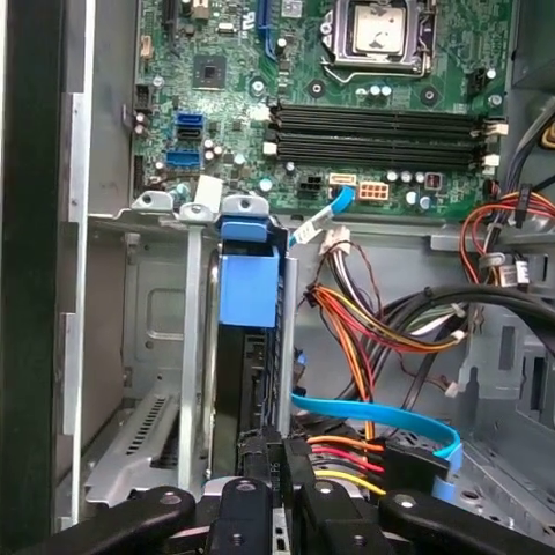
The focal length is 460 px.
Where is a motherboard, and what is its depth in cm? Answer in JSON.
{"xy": [296, 101], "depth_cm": 30.3}
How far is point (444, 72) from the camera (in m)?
0.301
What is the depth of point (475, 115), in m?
0.295
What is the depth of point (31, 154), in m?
0.153
